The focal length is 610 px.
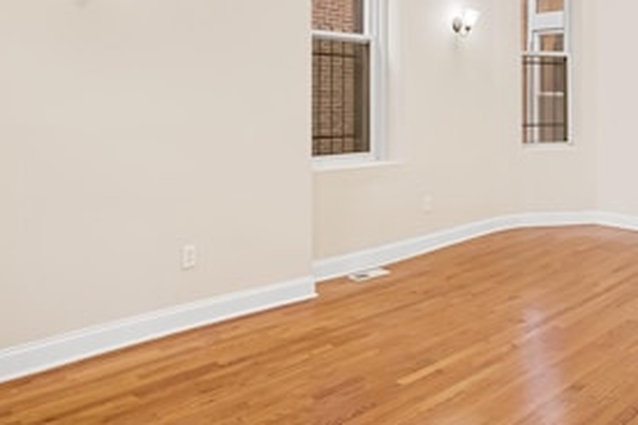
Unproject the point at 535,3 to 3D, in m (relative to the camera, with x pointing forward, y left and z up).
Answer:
(6.15, -2.38, 2.30)

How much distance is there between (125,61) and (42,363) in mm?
1545

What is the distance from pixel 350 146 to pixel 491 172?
1.69 m

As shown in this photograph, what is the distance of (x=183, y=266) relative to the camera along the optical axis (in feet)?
12.3

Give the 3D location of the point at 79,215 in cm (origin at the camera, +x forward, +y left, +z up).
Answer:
(334, 117, 2)

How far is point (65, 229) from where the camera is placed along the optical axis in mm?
3316

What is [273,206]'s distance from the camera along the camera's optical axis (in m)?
4.06

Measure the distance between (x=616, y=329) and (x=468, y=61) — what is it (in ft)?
9.48

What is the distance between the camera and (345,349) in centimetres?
342

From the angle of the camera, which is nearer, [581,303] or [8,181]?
[8,181]

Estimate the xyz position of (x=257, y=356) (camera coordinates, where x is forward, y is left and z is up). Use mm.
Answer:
(3391, 281, -715)

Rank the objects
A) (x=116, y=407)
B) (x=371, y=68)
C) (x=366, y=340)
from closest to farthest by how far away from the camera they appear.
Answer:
1. (x=116, y=407)
2. (x=366, y=340)
3. (x=371, y=68)

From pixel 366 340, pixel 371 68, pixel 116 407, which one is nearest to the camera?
pixel 116 407

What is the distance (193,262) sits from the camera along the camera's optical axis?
3.77m

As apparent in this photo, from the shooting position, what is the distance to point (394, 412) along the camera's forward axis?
2.72 metres

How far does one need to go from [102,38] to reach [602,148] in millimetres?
5013

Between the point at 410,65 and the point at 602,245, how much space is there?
2401 millimetres

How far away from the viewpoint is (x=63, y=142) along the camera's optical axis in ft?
10.6

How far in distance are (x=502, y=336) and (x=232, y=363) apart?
1.46 meters

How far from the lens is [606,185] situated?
20.0ft

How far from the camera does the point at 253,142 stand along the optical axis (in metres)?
3.89

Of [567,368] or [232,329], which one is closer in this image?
[567,368]

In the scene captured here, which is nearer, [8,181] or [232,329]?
[8,181]
